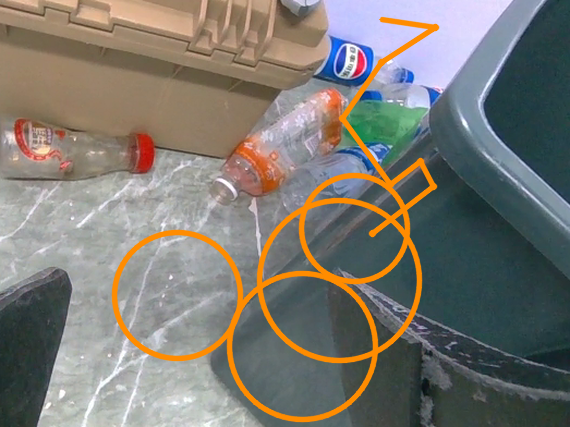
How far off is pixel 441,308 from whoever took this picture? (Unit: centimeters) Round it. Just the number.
22
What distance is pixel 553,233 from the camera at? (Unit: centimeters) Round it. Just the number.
15
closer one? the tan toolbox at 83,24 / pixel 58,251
tan toolbox at 83,24
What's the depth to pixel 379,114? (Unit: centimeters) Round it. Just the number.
66
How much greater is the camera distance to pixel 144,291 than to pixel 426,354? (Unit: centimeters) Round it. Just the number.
35
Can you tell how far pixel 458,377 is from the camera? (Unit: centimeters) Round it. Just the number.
7
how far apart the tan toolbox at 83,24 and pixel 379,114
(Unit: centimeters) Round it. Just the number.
42
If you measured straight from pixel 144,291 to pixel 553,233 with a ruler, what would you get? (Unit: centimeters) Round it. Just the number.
36
